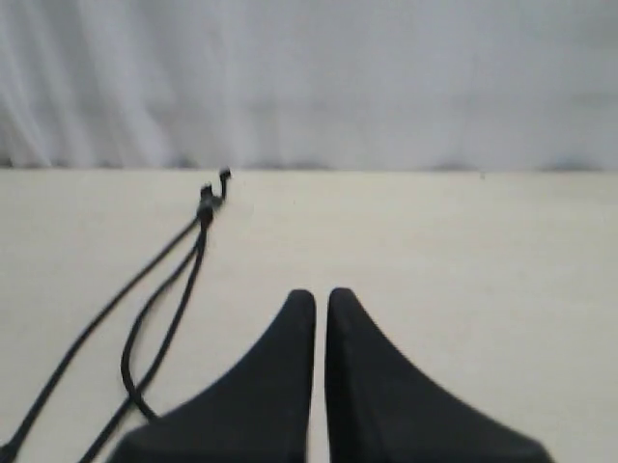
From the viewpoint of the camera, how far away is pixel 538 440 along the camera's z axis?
365mm

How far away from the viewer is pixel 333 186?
0.70 m

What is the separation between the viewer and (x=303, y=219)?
635mm

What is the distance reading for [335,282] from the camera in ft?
1.73

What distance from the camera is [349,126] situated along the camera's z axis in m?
0.70

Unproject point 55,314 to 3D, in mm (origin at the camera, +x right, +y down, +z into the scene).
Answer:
(-268, 109, 511)

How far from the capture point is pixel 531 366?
0.42m

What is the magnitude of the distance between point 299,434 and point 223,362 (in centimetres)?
40.9

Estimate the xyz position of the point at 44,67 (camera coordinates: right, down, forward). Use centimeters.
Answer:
(-38.9, -21.6, 71.1)

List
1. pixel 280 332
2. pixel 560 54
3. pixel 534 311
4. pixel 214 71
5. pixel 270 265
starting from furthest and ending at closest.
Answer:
pixel 214 71 → pixel 560 54 → pixel 270 265 → pixel 534 311 → pixel 280 332

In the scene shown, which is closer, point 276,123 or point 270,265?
point 270,265

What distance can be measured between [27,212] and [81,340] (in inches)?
12.05

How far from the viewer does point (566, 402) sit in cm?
38.9

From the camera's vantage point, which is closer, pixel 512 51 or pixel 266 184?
pixel 512 51

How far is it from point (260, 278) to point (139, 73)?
0.37 m

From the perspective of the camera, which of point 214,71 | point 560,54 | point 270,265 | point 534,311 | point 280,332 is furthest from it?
point 214,71

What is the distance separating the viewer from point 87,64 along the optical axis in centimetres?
70.0

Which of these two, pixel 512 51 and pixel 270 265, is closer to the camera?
pixel 270 265

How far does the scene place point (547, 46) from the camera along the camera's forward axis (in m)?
0.60

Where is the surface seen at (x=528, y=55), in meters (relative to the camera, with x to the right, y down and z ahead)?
(0.282, -0.201, 0.614)

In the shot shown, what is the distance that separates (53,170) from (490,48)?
70.1cm

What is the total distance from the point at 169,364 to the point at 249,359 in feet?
1.31

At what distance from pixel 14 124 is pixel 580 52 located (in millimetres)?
833
